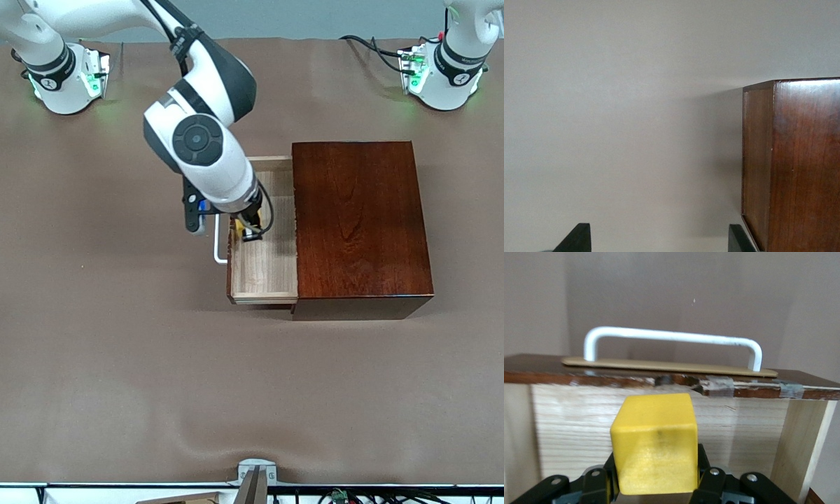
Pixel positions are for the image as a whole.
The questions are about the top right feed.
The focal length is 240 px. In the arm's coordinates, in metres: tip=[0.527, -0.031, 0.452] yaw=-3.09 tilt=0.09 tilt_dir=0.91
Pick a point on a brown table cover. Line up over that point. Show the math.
Brown table cover: pixel (817, 176)
Spot straight below the gripper: (680, 144)
Error right in the image ~ 0.242 m
Error up in the image ~ -0.028 m
Image right, in the arm's axes = (cos(yaw), sin(yaw)) = (cos(-3.09), sin(-3.09)) = (-0.999, -0.052)
Image up, in the arm's axes = (-sin(yaw), cos(yaw)) = (0.052, -0.999)
Move = error right * image right + error up * image up = 0.242 * (-0.999, -0.052) + (-0.028) * (0.052, -0.999) = (-0.243, 0.015) m
Goal = tip + move = (0.527, -0.031) + (-0.243, 0.015) = (0.284, -0.016) m
Length of the move = sqrt((-0.243)**2 + 0.015**2) = 0.243 m
Already lined up (within 0.02 m)? 0.243 >= 0.02, so no
